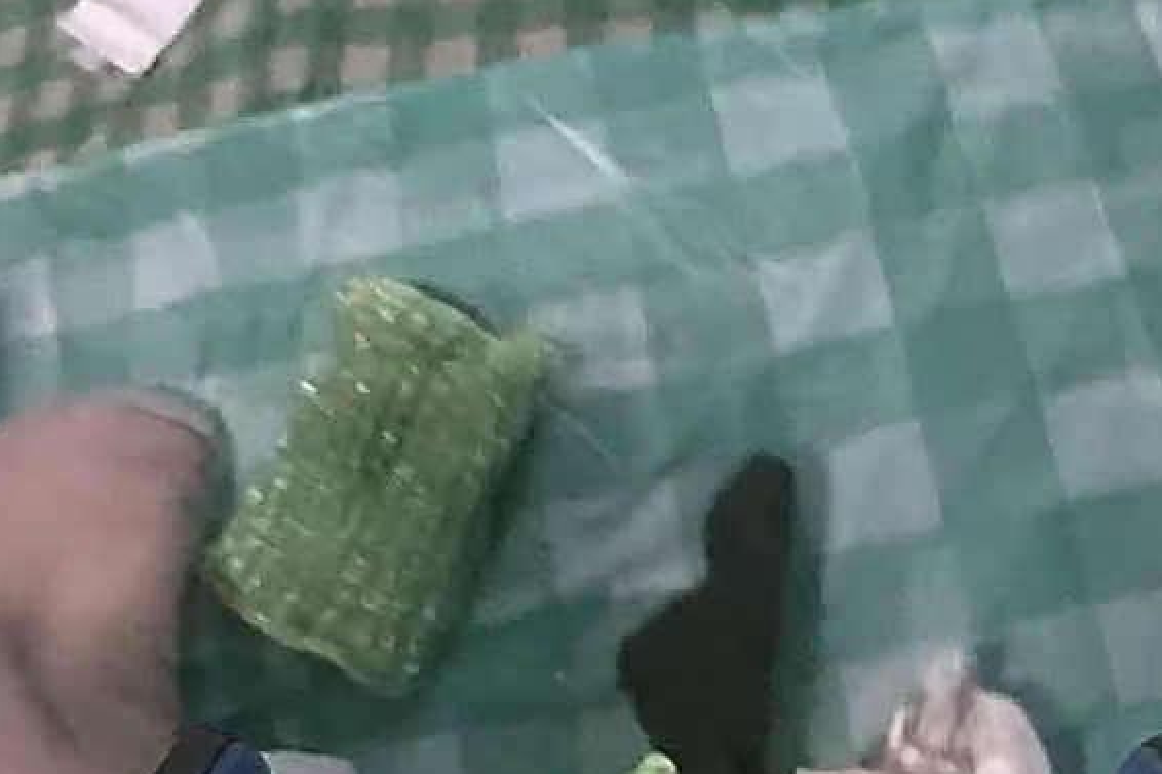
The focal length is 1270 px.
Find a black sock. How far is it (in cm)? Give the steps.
Position in the image: (729, 614)
Edges: (622, 695), (790, 707)
Apparent size = √((790 - 622)² + (707 - 695)²) = 168 px
Physical size ≈ 4.1 cm
Distance = focal length × physical size / apparent size = 1270 × 4.1 / 168 = 31.0 cm
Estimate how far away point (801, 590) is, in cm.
32.4
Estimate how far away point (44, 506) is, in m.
0.337
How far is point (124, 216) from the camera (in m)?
0.394
